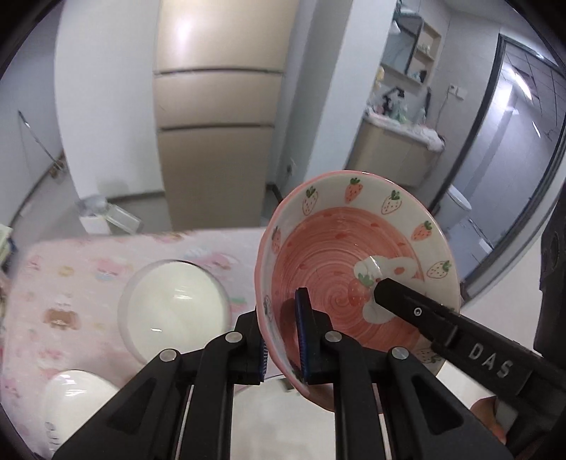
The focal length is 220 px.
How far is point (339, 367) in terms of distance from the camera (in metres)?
0.060

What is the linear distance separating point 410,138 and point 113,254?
5.154ft

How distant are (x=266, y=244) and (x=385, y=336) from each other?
11.0 cm

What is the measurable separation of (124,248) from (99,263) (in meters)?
0.057

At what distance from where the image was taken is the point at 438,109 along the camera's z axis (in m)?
1.247

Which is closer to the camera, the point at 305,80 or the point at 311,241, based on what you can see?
the point at 311,241

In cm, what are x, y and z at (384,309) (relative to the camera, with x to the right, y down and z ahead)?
(7.3, 5.1, 13.7)

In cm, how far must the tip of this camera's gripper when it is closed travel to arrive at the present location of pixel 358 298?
5.7

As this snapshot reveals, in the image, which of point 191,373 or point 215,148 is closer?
point 191,373

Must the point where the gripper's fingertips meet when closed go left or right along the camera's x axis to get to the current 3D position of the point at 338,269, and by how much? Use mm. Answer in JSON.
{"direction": "right", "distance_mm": 39}

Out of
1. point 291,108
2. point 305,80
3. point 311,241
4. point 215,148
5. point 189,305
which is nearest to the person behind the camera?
point 311,241

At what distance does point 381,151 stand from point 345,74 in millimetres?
566

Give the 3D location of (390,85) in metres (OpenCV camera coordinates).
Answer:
(0.830, -1.178, 1.210)

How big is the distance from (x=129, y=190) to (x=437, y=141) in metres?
2.360

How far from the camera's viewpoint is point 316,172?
121.1cm

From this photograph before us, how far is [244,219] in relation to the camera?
1.233 meters

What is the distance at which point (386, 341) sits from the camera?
0.126 m

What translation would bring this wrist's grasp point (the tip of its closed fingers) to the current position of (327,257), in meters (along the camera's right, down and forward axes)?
(0.030, -0.023, 0.012)

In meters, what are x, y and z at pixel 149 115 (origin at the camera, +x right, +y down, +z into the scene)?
(-0.843, -0.777, 1.018)

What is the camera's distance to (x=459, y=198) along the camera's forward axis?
166.7 centimetres

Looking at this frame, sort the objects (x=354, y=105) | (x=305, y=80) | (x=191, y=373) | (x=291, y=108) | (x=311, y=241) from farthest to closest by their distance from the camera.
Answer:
(x=291, y=108) > (x=305, y=80) > (x=354, y=105) > (x=311, y=241) > (x=191, y=373)

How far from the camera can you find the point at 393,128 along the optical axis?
105.9cm

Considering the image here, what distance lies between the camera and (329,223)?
13.2 cm

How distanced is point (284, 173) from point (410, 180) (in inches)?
39.61

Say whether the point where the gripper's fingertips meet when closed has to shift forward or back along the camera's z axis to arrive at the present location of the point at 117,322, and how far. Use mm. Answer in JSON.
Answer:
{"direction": "forward", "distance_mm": 91}

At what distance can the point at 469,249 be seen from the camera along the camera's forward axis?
1.913m

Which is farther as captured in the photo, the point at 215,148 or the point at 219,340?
the point at 215,148
